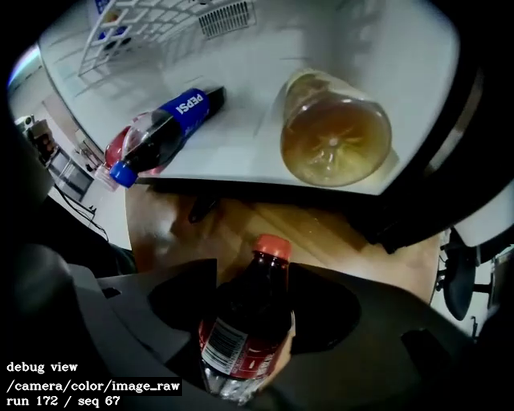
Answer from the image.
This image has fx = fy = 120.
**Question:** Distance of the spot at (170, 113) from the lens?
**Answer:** 12.1 centimeters

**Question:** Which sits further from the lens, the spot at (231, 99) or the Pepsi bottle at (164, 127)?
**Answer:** The spot at (231, 99)

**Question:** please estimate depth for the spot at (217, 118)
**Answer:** 21.4 centimeters

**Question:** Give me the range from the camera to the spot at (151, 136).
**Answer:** 11.0 centimeters

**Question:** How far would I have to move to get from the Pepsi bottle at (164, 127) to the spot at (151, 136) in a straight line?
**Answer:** 2.2 centimeters

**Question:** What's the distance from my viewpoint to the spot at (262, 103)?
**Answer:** 22.0 centimeters

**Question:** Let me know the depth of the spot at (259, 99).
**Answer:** 21.6 centimeters

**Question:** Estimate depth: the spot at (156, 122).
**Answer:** 11.1 centimeters

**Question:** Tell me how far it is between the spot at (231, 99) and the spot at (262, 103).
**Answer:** 7.1 centimeters

